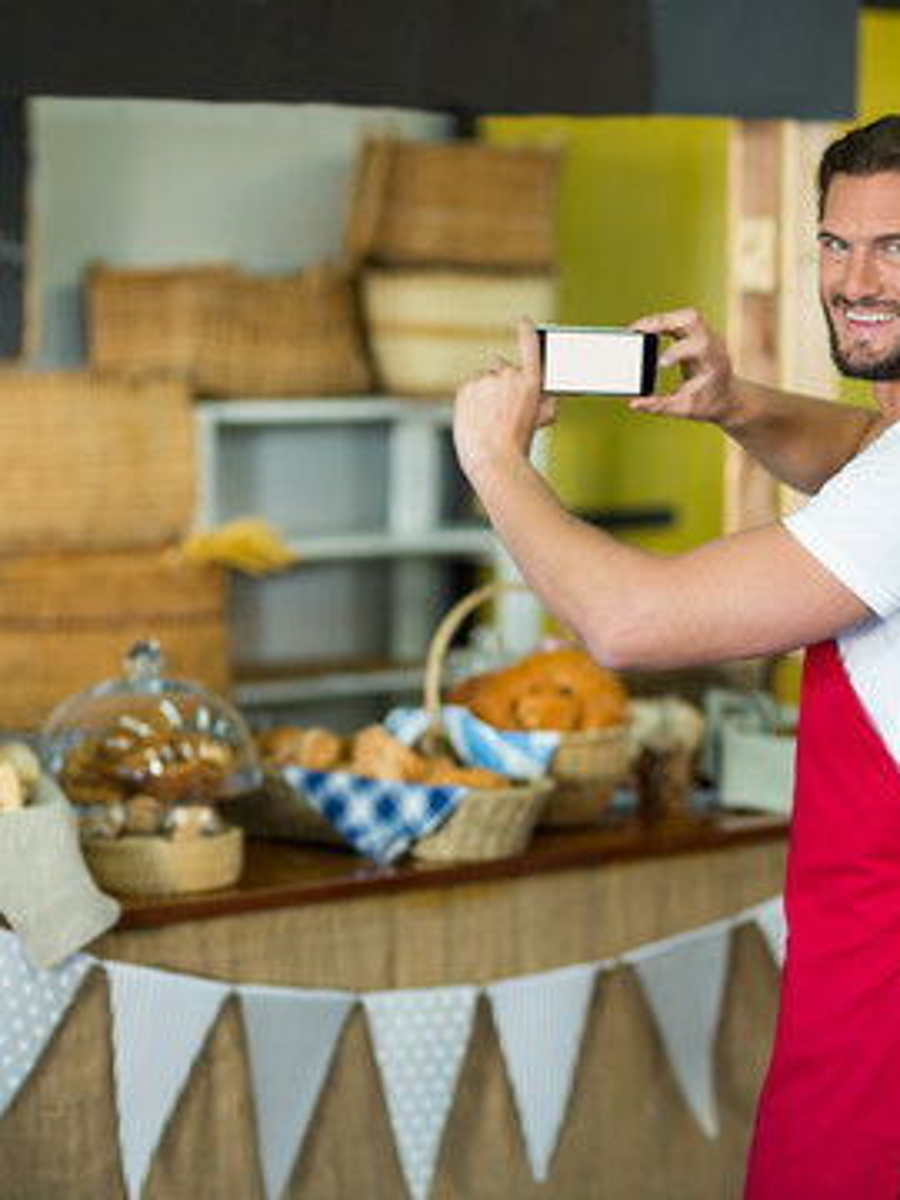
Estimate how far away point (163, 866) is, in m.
3.400
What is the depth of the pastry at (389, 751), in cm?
370.9
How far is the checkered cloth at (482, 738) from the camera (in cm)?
383.4
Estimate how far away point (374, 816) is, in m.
3.639
